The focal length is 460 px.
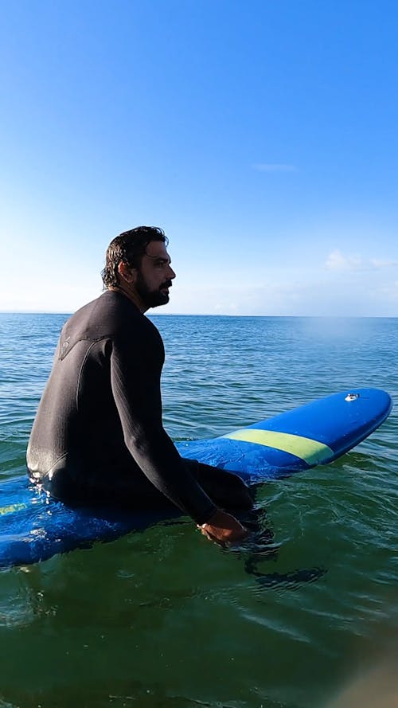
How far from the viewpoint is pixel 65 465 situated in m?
2.57

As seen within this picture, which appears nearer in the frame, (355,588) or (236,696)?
(236,696)

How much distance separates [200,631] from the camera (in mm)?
2367

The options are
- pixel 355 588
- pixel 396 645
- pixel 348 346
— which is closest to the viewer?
pixel 396 645

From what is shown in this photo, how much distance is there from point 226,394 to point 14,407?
4.22m

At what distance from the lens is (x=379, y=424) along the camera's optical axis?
5.61 m

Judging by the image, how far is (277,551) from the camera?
3076 millimetres

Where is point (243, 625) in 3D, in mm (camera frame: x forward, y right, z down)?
(2436, 232, 1428)

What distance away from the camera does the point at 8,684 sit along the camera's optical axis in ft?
6.56

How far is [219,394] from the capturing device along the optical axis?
9.81 m

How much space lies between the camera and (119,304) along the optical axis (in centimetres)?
233

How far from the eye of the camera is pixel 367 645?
2.33 meters

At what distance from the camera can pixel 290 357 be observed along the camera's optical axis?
19.9 m

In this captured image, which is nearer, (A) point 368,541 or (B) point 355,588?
(B) point 355,588

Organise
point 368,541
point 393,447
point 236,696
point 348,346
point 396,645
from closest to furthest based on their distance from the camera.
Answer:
point 236,696 → point 396,645 → point 368,541 → point 393,447 → point 348,346

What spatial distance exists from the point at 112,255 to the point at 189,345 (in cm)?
2481

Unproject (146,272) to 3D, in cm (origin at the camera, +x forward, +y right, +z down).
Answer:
(250, -29, -44)

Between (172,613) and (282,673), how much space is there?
0.66 meters

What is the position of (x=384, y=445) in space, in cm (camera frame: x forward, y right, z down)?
(598, 239, 118)

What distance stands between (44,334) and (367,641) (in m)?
36.9

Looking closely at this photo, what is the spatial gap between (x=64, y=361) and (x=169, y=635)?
1.51 meters

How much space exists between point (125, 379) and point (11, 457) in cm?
363

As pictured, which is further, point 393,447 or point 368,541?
point 393,447
